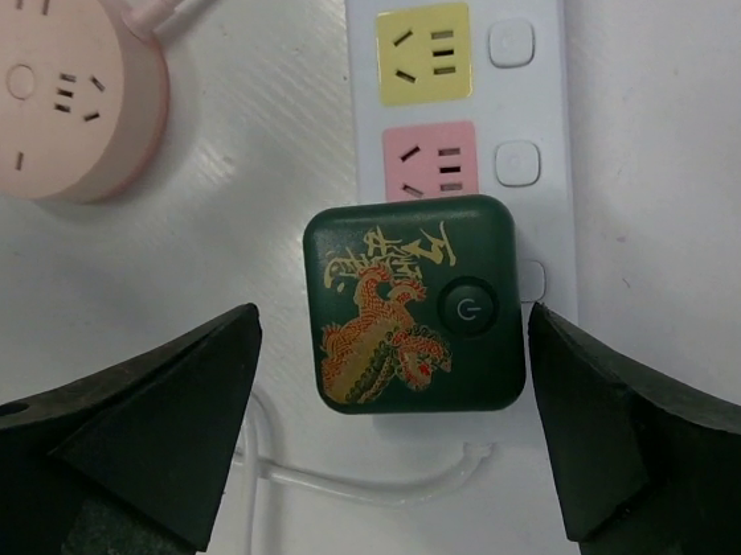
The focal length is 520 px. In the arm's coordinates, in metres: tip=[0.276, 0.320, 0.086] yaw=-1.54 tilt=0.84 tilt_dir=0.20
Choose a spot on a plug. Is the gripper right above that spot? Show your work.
Plug: pixel (413, 303)
Where the gripper would land: (391, 318)
Error right in the image ≈ 0.009 m
Error up in the image ≈ 0.007 m
Image right, in the arm's axes = (cos(yaw), sin(yaw)) = (cos(-1.54), sin(-1.54)) = (0.031, -1.000)
Image up, in the arm's axes = (-sin(yaw), cos(yaw)) = (1.000, 0.031)
Move = error right · image right + error up · image up = 0.009 · (0.031, -1.000) + 0.007 · (1.000, 0.031) = (0.007, -0.009) m
Goal = tip + move = (0.276, 0.320) + (0.007, -0.009) = (0.283, 0.311) m
Length of the move = √(0.007² + (-0.009)²) = 0.011 m
Lined up (within 0.02 m)? 0.011 < 0.02, so yes
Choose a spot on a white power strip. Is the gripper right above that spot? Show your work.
White power strip: pixel (547, 98)
Where the gripper would land: (391, 318)
Error right in the image ≈ 0.045 m
Error up in the image ≈ 0.071 m
Image right, in the arm's axes = (cos(yaw), sin(yaw)) = (cos(-1.54), sin(-1.54)) = (0.031, -1.000)
Image up, in the arm's axes = (-sin(yaw), cos(yaw)) = (1.000, 0.031)
Move = error right · image right + error up · image up = 0.045 · (0.031, -1.000) + 0.071 · (1.000, 0.031) = (0.072, -0.043) m
Goal = tip + move = (0.276, 0.320) + (0.072, -0.043) = (0.348, 0.277) m
Length of the move = √(0.072² + (-0.043)²) = 0.084 m
Lined up (within 0.02 m)? 0.084 ≥ 0.02, so no
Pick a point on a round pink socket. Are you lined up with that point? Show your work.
Round pink socket: pixel (56, 86)
Where the gripper would land: (391, 318)
Error right in the image ≈ -0.153 m
Error up in the image ≈ 0.085 m
Image right, in the arm's axes = (cos(yaw), sin(yaw)) = (cos(-1.54), sin(-1.54)) = (0.031, -1.000)
Image up, in the arm's axes = (-sin(yaw), cos(yaw)) = (1.000, 0.031)
Move = error right · image right + error up · image up = -0.153 · (0.031, -1.000) + 0.085 · (1.000, 0.031) = (0.080, 0.156) m
Goal = tip + move = (0.276, 0.320) + (0.080, 0.156) = (0.356, 0.476) m
Length of the move = √(0.080² + 0.156²) = 0.175 m
Lined up (within 0.02 m)? 0.175 ≥ 0.02, so no
